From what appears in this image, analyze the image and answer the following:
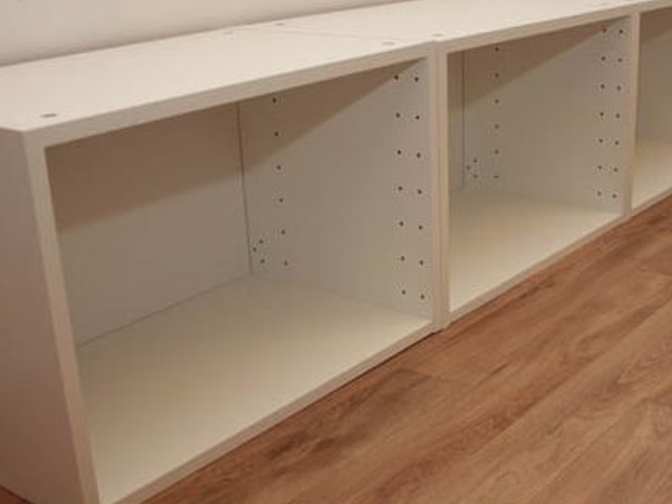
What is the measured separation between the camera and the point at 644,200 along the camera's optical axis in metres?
1.93

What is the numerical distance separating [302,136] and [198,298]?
30cm

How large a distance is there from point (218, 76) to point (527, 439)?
533mm

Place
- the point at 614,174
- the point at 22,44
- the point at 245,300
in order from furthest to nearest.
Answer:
1. the point at 614,174
2. the point at 245,300
3. the point at 22,44

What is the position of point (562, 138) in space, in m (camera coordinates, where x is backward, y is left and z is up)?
(-1.90, -0.43, 0.22)

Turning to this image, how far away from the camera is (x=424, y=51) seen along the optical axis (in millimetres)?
1310

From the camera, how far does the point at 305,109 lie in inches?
57.8

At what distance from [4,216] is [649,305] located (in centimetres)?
95

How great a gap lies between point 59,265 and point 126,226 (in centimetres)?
50

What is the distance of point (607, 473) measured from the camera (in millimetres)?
1070

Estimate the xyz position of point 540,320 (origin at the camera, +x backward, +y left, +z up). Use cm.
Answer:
(-147, -30, -10)

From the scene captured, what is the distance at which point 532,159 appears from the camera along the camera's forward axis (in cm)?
195

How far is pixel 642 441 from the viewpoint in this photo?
112 cm

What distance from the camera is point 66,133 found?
926mm

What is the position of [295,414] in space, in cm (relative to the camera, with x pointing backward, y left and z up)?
(-124, 5, -20)

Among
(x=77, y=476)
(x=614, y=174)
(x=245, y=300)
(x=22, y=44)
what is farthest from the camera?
(x=614, y=174)

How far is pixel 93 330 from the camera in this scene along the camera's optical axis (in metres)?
1.43

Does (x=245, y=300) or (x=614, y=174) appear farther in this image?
(x=614, y=174)

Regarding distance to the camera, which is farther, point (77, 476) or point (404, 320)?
point (404, 320)

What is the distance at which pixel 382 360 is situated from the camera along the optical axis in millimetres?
1356

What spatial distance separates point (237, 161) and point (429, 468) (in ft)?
2.15

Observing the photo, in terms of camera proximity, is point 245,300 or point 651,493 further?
point 245,300

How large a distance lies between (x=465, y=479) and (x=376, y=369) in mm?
292
